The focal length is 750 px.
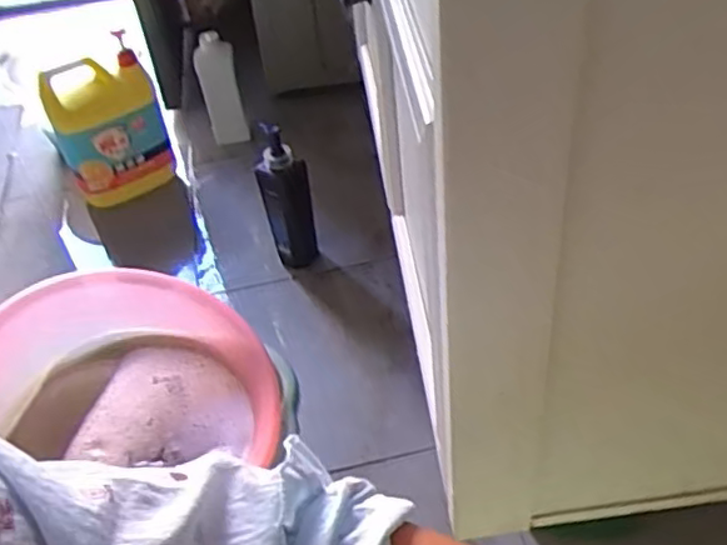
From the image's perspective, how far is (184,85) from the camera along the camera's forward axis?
5.876ft

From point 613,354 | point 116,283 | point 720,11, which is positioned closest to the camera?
point 720,11

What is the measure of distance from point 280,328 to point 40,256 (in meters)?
0.734

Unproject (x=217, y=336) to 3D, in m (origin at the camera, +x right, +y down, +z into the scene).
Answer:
(-0.192, 0.084, 0.987)

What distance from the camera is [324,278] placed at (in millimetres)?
1441

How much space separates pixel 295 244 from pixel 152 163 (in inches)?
16.29

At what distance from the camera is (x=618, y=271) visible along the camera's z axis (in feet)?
1.404

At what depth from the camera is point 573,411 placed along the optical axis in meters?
0.479

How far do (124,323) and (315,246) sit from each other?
51.2 cm

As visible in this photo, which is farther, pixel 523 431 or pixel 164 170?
pixel 164 170

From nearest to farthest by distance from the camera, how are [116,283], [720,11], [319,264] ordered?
[720,11] < [116,283] < [319,264]

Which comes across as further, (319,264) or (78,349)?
(319,264)

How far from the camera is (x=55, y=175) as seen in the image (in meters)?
1.850

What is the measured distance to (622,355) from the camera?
1.521 ft

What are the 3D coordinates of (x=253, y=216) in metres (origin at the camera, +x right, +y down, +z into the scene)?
(-0.223, -0.113, 1.529)

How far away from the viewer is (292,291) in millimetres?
1426

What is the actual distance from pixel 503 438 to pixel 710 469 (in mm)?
135

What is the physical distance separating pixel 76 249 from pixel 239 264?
58.0 centimetres

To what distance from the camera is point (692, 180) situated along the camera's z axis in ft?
1.234

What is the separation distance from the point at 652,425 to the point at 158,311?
0.672 meters

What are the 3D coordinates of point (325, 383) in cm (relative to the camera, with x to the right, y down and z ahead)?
(-6.2, 18.1, 123.6)

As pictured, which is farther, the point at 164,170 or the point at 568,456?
the point at 164,170

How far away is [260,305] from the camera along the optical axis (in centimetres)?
138.0
